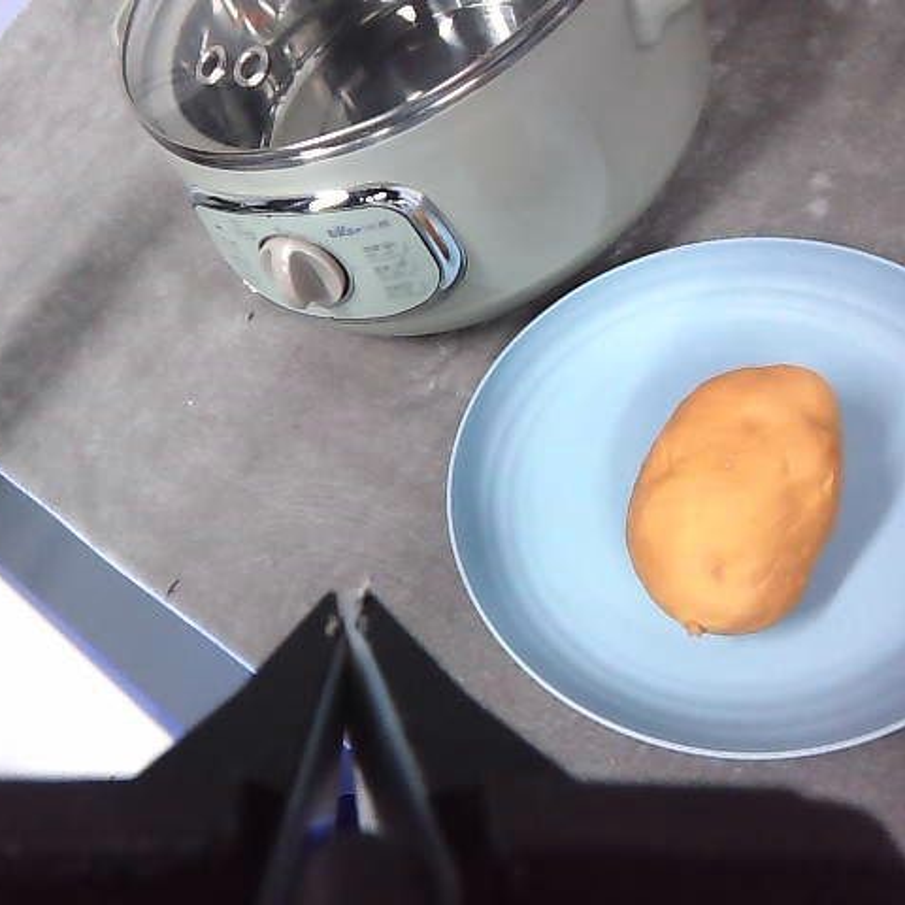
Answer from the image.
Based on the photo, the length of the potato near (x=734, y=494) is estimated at 92 mm.
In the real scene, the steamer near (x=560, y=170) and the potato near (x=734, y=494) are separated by 138 mm, point to point.
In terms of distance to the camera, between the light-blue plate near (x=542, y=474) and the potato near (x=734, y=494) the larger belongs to the light-blue plate.
